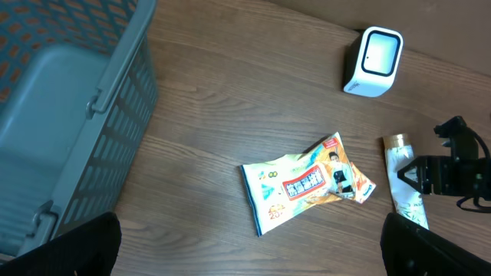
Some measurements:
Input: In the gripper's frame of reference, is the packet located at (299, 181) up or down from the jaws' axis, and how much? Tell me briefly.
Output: The gripper should go 21 centimeters down.
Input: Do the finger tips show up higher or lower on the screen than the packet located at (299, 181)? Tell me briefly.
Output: In the image, the finger tips appear lower than the packet located at (299, 181).
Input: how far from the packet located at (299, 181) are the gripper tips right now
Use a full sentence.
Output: The packet located at (299, 181) is located 39 centimeters from the end effector's fingertips.
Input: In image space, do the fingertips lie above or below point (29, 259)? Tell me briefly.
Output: The fingertips appear above point (29, 259) in the picture.
